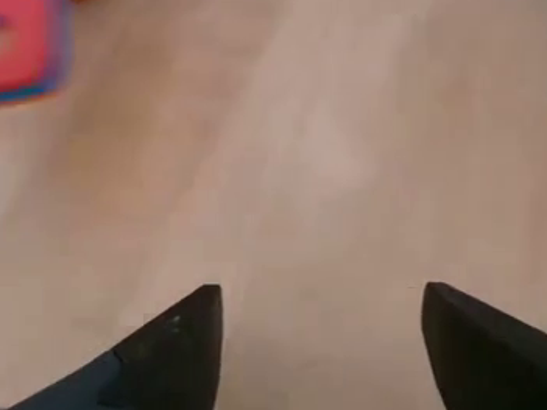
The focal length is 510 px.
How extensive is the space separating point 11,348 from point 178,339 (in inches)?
3.00

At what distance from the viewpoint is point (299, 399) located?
12.6cm

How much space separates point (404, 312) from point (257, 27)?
0.109m

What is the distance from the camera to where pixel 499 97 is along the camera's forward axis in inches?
6.64

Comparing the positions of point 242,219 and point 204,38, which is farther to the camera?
point 204,38

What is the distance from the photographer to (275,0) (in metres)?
0.185

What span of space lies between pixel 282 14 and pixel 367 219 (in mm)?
83

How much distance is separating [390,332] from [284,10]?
0.118 m

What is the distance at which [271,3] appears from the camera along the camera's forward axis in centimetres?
18.4

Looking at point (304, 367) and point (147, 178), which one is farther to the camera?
point (147, 178)

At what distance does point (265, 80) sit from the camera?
0.169 metres

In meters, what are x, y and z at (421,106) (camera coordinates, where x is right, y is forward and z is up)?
(0.048, 0.166, 0.032)

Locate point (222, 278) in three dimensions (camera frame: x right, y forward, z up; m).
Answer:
(-0.014, 0.139, -0.020)

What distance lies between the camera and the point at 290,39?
0.177 metres

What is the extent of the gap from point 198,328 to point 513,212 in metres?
0.107

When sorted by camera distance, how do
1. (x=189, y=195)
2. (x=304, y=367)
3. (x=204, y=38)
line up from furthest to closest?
(x=204, y=38)
(x=189, y=195)
(x=304, y=367)

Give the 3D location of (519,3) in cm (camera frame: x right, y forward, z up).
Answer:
(9.1, 18.8, 7.4)

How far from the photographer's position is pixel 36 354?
0.128 metres

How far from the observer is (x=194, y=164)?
154 mm

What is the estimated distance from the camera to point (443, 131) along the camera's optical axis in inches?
6.38

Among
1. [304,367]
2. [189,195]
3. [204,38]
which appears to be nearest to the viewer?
[304,367]

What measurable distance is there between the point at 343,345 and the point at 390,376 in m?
0.014

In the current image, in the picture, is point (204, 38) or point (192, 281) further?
point (204, 38)
